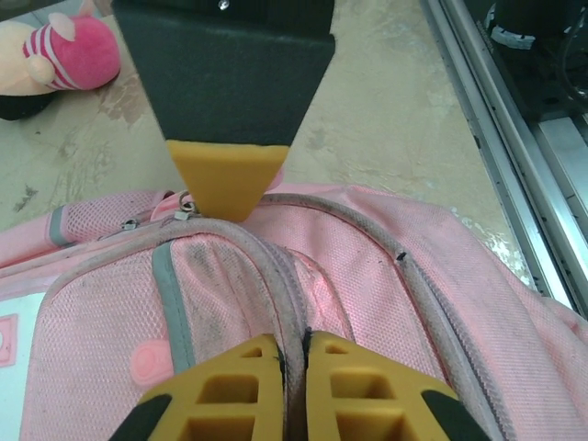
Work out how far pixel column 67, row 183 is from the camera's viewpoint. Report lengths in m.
About 0.367 metres
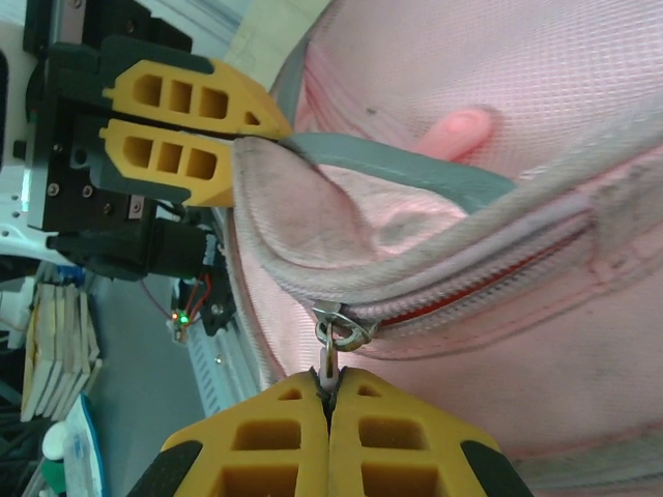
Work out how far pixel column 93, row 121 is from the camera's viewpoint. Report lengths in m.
About 0.152 metres
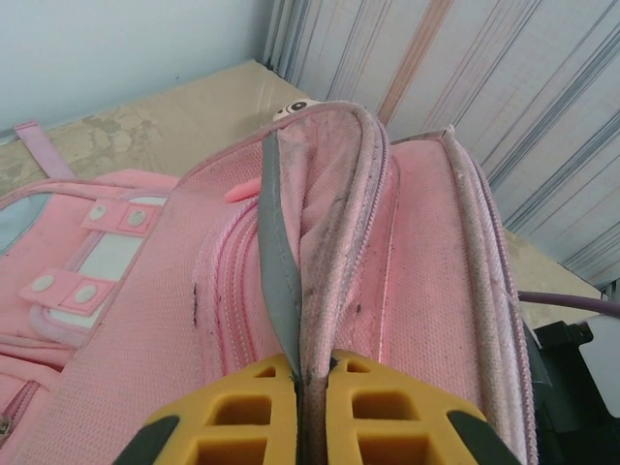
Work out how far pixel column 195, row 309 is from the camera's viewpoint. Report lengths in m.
About 0.167 metres
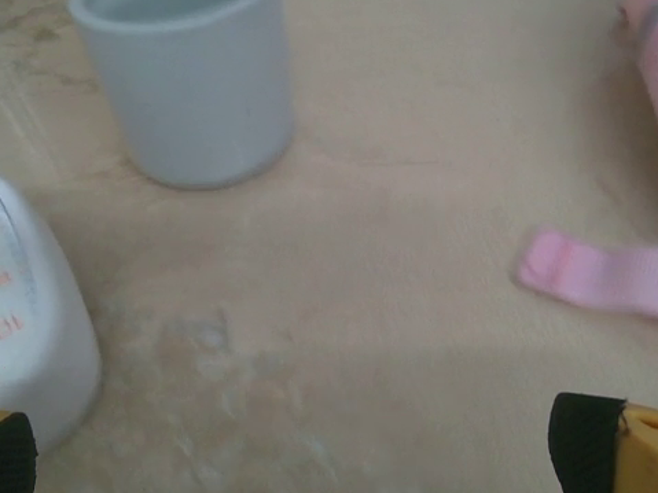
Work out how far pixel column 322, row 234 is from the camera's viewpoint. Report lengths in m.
About 0.201 metres
